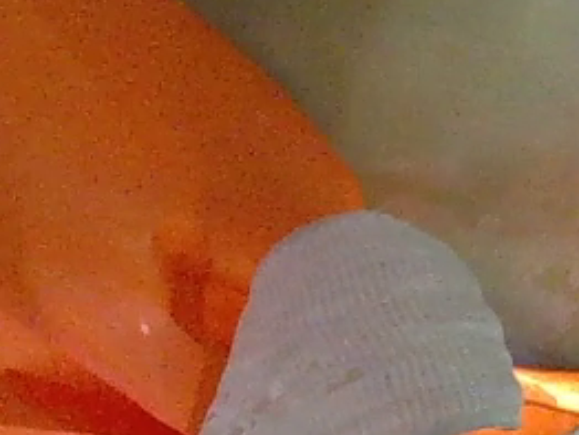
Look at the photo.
[request] Now determine: the spot at (x=361, y=164) or the spot at (x=16, y=120), which is farther from the camera?
[reply] The spot at (x=361, y=164)
[request] closer one? the spot at (x=127, y=361) / the spot at (x=383, y=47)
[reply] The spot at (x=127, y=361)
[request] In the actual world, the spot at (x=127, y=361) is how far from the spot at (x=104, y=93)? A rough figure will do.
[reply] Roughly 3 cm
[request] If I'm looking through this camera, how far away is the spot at (x=511, y=18)? A rough figure will do.
[reply] Roughly 12 cm
